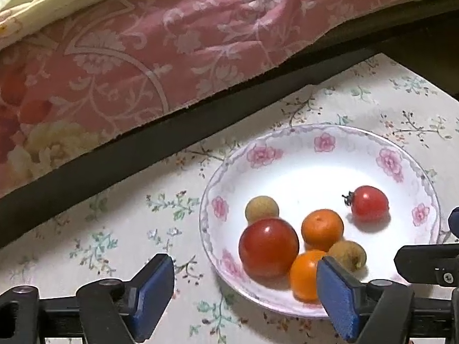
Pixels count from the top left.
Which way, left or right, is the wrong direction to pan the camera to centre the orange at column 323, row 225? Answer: left
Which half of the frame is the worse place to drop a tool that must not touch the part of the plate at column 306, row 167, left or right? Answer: right
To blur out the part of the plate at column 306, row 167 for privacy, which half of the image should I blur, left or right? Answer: right
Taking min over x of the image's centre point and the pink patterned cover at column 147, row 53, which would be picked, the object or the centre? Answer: the object
